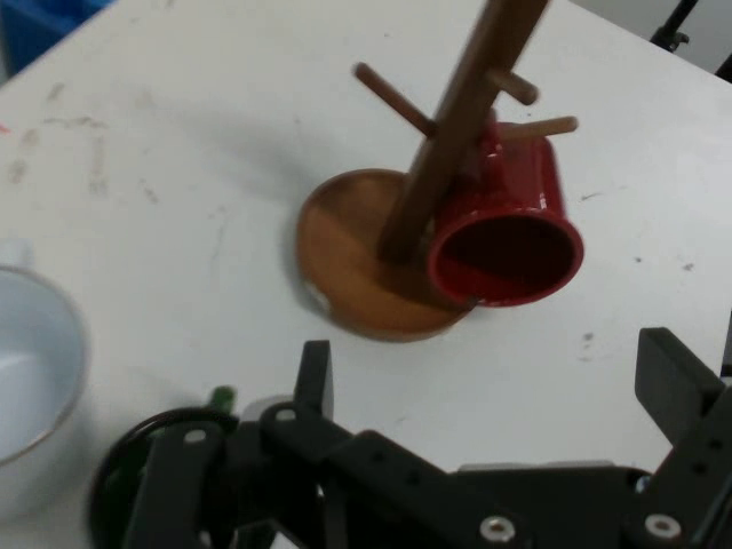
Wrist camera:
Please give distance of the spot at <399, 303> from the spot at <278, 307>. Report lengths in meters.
0.084 m
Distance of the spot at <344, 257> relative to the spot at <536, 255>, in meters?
0.132 m
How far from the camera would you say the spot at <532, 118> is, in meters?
0.652 m
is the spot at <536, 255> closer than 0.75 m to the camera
yes
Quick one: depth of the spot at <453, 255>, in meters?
0.472 m
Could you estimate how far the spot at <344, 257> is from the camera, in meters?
0.490 m
